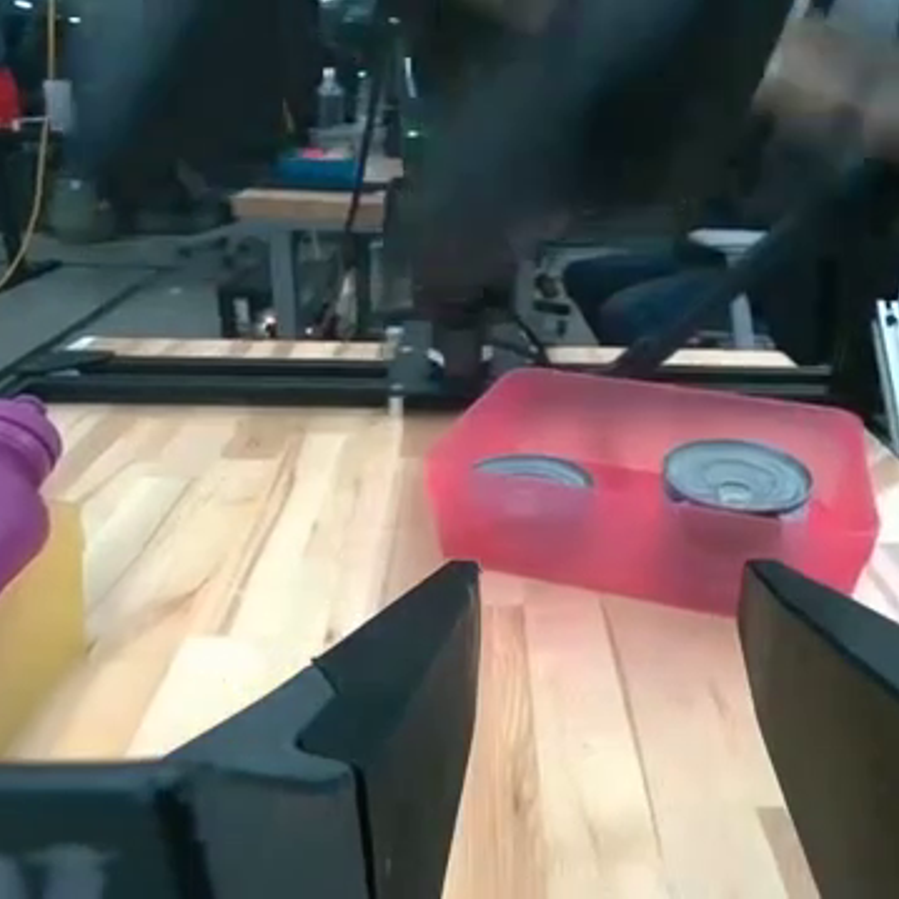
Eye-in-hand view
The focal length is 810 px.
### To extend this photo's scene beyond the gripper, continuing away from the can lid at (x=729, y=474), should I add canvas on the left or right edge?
left

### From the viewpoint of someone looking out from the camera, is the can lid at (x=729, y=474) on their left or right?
right

